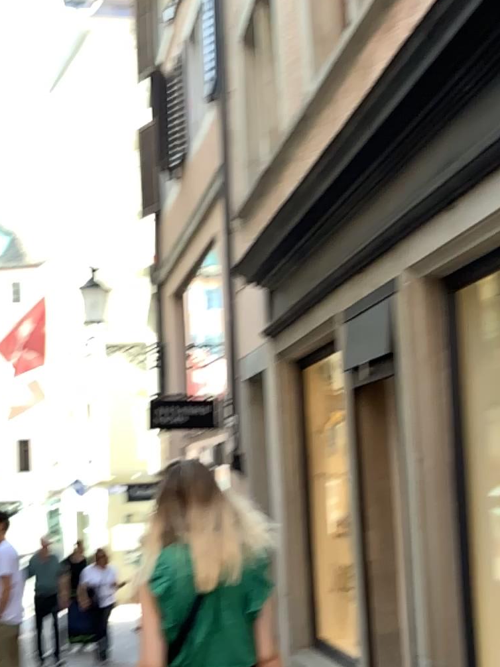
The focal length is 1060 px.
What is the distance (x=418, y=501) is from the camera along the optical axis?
14.7ft

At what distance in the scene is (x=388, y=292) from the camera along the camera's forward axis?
476 centimetres

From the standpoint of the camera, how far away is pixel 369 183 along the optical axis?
193 inches

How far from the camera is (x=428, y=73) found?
4.08 meters

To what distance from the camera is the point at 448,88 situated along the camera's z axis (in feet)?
13.0

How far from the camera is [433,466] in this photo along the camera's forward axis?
448cm

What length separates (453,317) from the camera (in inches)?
179

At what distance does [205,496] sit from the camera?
124 inches
